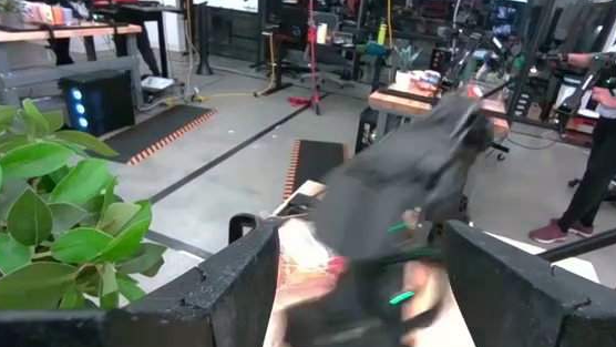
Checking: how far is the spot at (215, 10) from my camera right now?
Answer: roughly 529.8cm
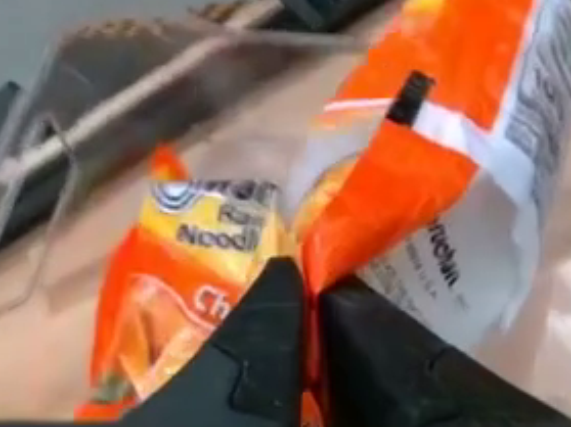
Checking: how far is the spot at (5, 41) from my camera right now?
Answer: roughly 145.6cm
